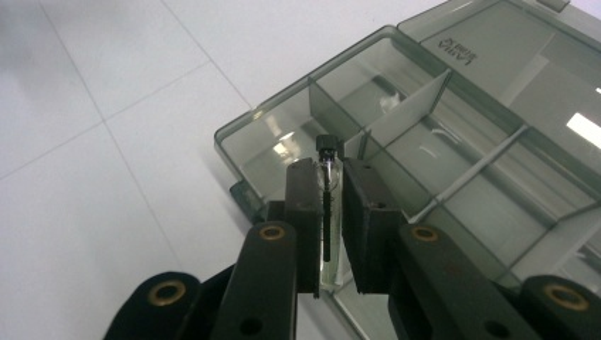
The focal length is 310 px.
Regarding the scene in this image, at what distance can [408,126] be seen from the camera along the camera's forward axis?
200 mm

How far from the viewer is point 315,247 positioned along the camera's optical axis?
0.08 meters

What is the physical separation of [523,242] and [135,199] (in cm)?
23.1

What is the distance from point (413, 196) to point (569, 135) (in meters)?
0.12

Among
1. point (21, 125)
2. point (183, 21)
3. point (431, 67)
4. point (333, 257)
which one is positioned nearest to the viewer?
point (333, 257)

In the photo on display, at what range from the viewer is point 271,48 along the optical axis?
24.7 cm

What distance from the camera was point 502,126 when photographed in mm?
167

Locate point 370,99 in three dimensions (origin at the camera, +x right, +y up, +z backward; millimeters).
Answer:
(50, 49, -216)

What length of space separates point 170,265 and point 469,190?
0.18 metres

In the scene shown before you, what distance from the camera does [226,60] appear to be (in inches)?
9.63

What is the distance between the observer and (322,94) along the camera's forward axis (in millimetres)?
174

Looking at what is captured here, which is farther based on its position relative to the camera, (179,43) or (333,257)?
(179,43)

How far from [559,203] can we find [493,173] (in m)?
0.04

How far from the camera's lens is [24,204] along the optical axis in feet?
0.66

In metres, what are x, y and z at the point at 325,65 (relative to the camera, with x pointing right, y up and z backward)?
(0.015, 0.061, -0.180)

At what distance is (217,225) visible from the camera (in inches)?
7.30

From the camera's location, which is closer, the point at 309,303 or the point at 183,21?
the point at 309,303

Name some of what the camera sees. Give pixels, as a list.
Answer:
- thin black screw [326, 206]
